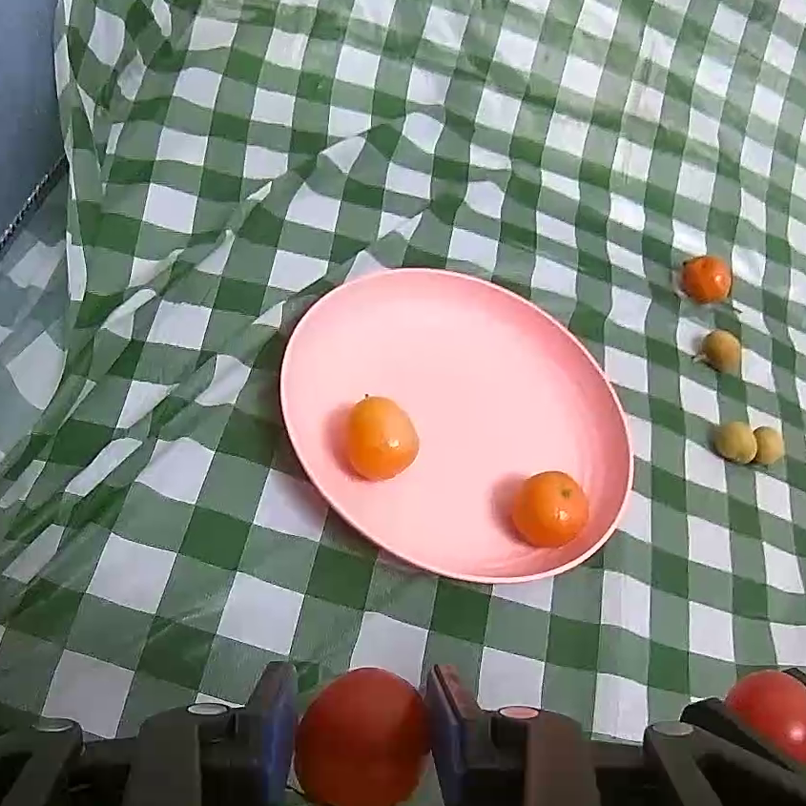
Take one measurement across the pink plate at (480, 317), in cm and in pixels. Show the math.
Real size: about 19.6 cm
Edges: (325, 295), (588, 557)
Apparent size = sqrt((588 - 325)^2 + (557 - 295)^2) = 371 px
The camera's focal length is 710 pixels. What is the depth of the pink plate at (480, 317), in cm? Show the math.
Distance from the camera = focal length * real size / apparent size = 710 * 19.6 / 371 = 37.5 cm
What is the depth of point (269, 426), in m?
0.355
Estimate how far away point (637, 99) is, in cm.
50.4
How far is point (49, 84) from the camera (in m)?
0.303
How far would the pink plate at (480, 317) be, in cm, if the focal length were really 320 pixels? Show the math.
Distance from the camera = focal length * real size / apparent size = 320 * 19.6 / 371 = 16.9 cm
